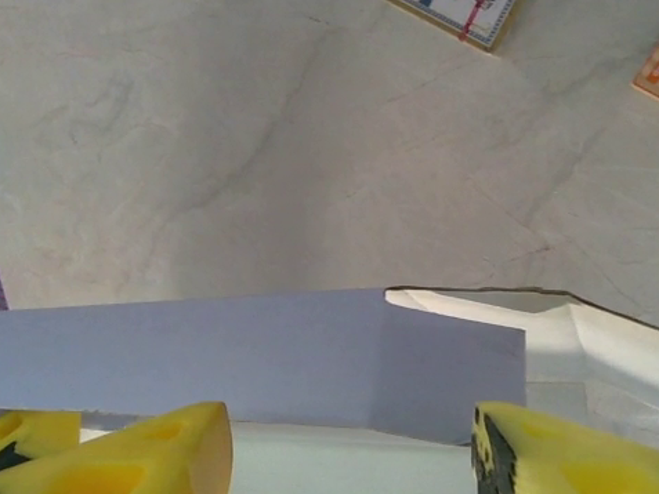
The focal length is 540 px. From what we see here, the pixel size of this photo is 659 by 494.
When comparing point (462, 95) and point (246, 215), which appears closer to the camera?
point (462, 95)

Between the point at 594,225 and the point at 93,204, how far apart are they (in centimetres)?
43.5

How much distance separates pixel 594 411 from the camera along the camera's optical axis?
11.67 inches

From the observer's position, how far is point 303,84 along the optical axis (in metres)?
0.357

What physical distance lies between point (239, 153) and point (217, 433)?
1.093 feet

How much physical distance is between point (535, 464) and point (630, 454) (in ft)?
0.044

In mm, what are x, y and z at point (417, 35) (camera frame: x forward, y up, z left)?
(306, 122, -51)

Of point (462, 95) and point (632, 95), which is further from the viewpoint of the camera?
point (462, 95)

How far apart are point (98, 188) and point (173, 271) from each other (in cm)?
11.6

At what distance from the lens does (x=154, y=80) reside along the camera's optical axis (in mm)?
435

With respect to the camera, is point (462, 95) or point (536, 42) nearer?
point (536, 42)

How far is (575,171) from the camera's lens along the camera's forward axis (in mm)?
276

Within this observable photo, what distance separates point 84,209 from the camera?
0.525m

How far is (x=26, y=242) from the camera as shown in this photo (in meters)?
0.600

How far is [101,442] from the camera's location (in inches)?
3.06

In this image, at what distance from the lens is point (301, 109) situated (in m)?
0.362

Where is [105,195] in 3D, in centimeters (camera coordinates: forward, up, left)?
(50.2, 4.8, 20.6)

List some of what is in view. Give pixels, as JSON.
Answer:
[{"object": "raised wall", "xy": [223, 360]}]
